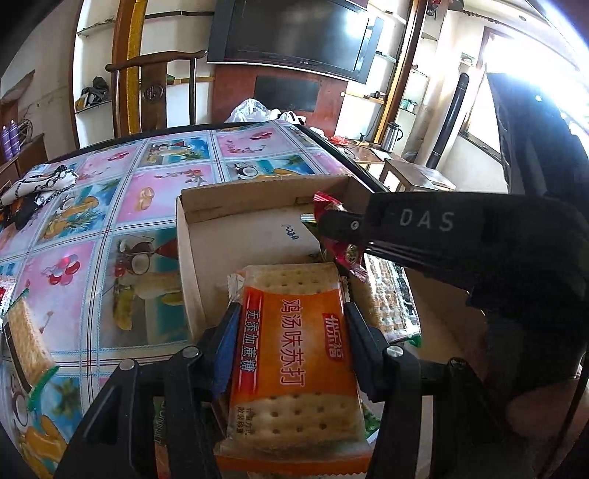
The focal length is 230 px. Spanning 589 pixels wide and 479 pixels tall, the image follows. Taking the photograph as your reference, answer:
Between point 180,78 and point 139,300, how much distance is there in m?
1.52

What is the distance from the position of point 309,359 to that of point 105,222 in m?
0.26

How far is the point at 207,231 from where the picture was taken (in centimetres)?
21.3

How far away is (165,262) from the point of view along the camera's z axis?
0.18 metres

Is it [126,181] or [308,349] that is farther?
[126,181]

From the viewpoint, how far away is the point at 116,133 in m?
0.67

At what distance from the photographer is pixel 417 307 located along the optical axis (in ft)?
0.61

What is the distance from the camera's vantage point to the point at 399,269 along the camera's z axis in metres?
0.16

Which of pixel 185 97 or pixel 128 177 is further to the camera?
pixel 185 97

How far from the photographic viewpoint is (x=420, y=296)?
0.20 metres

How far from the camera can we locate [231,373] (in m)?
0.09

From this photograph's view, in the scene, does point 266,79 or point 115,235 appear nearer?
point 115,235

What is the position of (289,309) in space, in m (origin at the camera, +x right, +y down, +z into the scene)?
(-0.002, 0.031, 0.111)

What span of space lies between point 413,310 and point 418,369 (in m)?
0.10

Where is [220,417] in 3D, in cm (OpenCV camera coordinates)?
(-3.5, 8.0, 8.1)

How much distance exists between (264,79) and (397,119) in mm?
1458

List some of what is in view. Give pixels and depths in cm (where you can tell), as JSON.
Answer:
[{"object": "red packet", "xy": [344, 251], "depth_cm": 13.9}, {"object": "wooden chair", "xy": [154, 88], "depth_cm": 65.5}, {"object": "black-and-white cloth", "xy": [40, 184]}, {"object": "orange soda-cracker packet", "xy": [294, 361], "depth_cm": 9.2}, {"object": "picture-tile cloth", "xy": [110, 206], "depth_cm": 21.6}, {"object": "cardboard box", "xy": [183, 236]}]

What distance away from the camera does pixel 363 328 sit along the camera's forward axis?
0.300 ft
